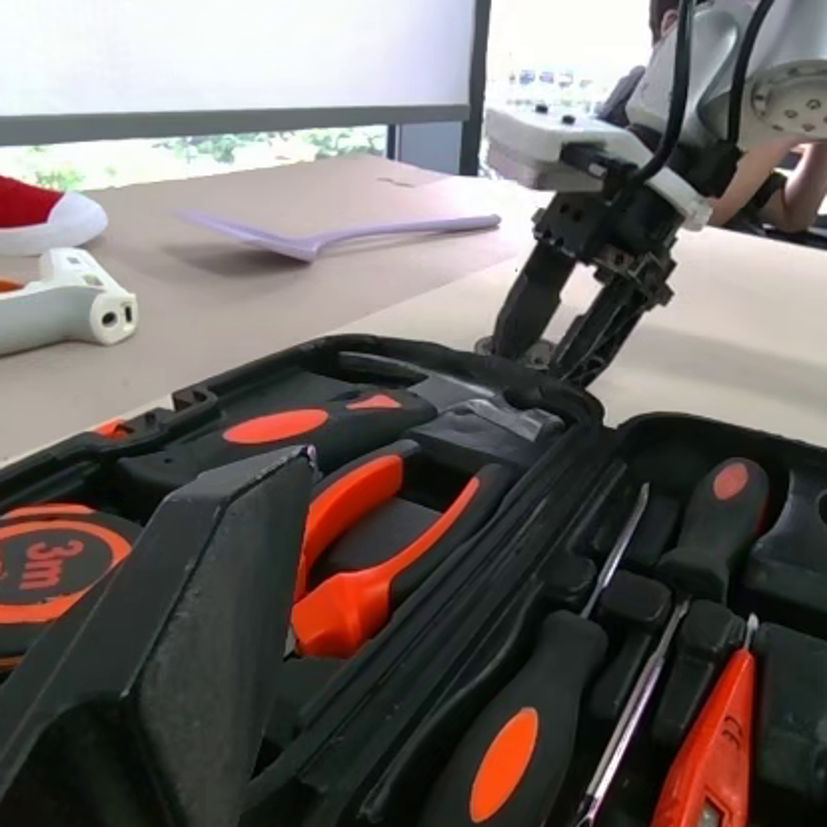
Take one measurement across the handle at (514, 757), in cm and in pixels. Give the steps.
Physical size ≈ 2.2 cm
Opposite edges: (466, 735), (562, 779)
Apparent size = √((562 − 466)² + (779 − 735)²) = 106 px
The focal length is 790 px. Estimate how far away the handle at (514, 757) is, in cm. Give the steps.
Distance = focal length × physical size ÷ apparent size = 790 × 2.2 ÷ 106 = 16.4 cm
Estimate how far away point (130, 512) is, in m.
0.242
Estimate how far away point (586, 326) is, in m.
0.377
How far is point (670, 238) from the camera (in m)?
0.360
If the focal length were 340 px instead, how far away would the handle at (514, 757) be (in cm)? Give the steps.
Distance = focal length × physical size ÷ apparent size = 340 × 2.2 ÷ 106 = 7.1 cm
